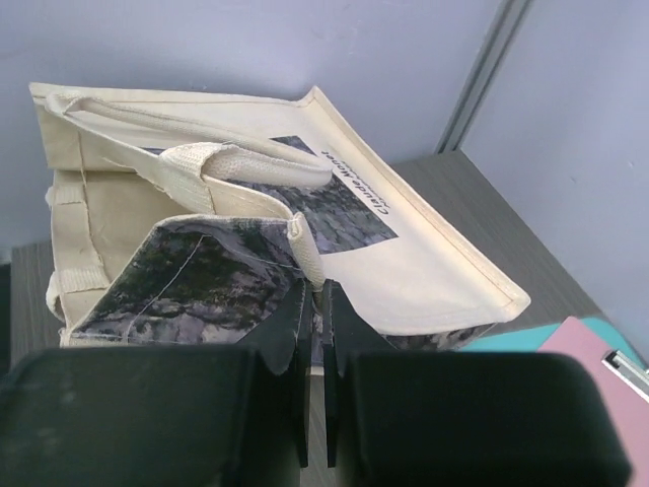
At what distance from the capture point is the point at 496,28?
0.552 metres

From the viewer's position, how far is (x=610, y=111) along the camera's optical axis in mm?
468

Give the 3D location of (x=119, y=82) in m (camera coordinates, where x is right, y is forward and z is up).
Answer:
(-0.217, 0.412, 0.168)

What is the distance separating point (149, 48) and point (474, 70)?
0.459m

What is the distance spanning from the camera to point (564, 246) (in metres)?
0.573

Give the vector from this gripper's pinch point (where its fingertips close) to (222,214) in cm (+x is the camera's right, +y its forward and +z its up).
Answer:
(-3.9, 1.0, 2.9)

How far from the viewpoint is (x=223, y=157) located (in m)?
0.169

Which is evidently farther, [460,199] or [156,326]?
[460,199]

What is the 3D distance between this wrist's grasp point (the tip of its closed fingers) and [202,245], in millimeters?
52

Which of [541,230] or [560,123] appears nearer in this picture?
[560,123]

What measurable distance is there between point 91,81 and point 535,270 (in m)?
0.604

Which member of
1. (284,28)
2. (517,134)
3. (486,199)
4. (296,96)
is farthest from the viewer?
(486,199)

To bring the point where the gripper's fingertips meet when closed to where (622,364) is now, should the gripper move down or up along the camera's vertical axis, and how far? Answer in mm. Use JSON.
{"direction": "down", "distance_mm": 134}

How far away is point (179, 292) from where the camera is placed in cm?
17.7

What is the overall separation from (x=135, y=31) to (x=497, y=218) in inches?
21.31

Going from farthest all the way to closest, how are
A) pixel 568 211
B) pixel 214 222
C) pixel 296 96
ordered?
pixel 568 211 > pixel 296 96 > pixel 214 222

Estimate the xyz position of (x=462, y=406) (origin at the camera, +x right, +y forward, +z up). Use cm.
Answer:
(1.1, 3.1, -1.3)

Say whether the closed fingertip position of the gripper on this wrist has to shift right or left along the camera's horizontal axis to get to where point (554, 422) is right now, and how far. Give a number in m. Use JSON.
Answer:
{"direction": "right", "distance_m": 0.021}

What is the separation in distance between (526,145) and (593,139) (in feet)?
0.333

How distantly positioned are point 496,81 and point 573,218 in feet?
0.774

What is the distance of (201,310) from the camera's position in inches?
7.29

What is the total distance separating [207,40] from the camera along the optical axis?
41.5 centimetres

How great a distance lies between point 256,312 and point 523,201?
1.828 ft

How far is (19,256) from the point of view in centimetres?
48.1

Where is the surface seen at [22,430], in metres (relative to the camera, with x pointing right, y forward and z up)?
(-0.023, 0.030, -0.014)

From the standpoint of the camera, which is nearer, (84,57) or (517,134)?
(84,57)

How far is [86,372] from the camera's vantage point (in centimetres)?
3.3
